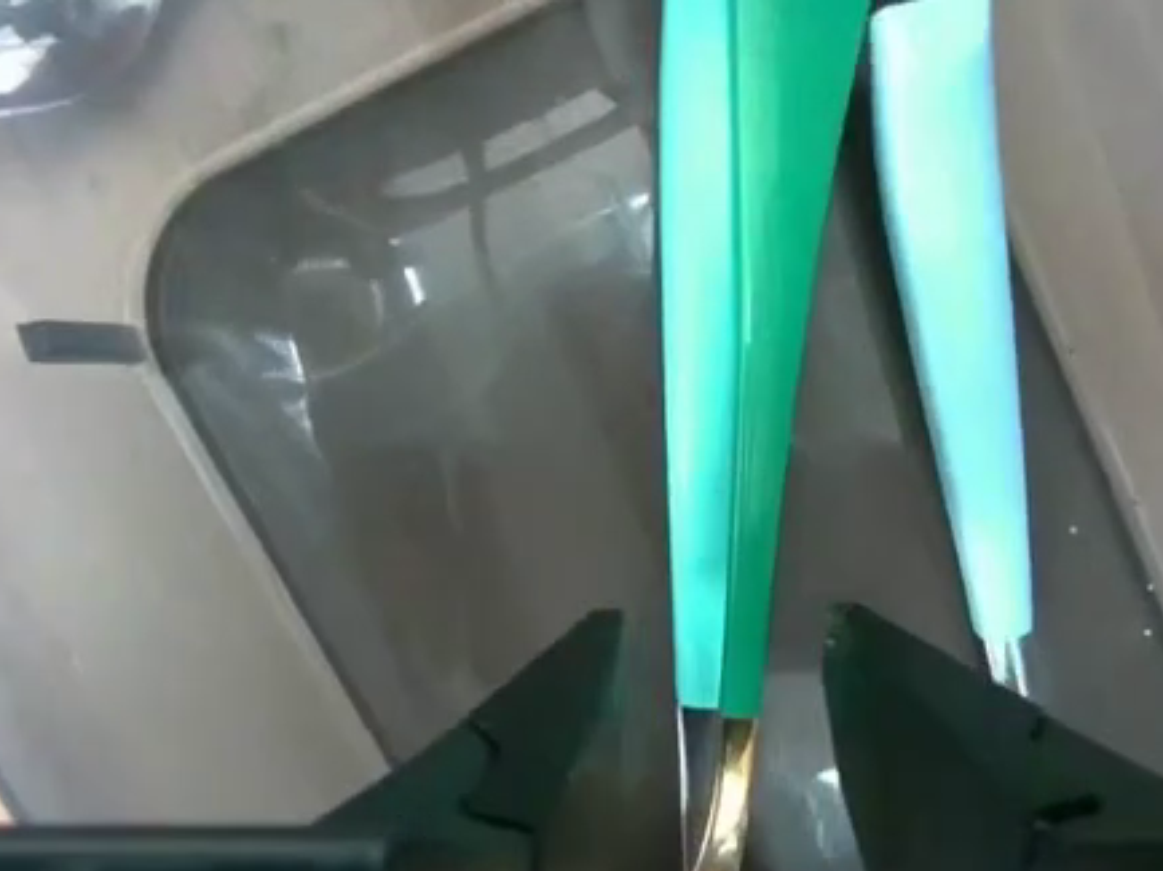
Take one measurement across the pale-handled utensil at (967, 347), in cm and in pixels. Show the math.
Actual size ≈ 1.4 cm
Endpoints: (911, 352), (1016, 344)
Size in pixels = √((1016 − 911)² + (352 − 344)²) = 105 px
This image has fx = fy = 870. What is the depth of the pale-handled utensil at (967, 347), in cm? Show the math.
Distance from the camera = focal length × actual size ÷ size in pixels = 870 × 1.4 ÷ 105 = 11.6 cm
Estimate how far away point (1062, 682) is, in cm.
14.0
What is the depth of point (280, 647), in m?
0.13
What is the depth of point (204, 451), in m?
0.13
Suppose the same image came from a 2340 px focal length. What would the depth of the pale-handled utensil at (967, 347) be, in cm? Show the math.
Distance from the camera = focal length × actual size ÷ size in pixels = 2340 × 1.4 ÷ 105 = 31.2 cm
